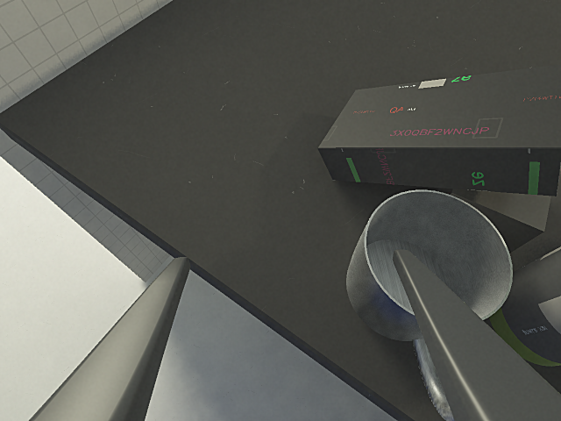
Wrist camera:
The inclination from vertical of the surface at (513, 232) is 0 deg.
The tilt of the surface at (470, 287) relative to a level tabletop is 88 deg.
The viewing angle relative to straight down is 29 deg.
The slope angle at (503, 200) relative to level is 0 deg.
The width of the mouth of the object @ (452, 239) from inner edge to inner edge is 7.2 centimeters.
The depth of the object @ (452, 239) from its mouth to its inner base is 6.1 centimeters.
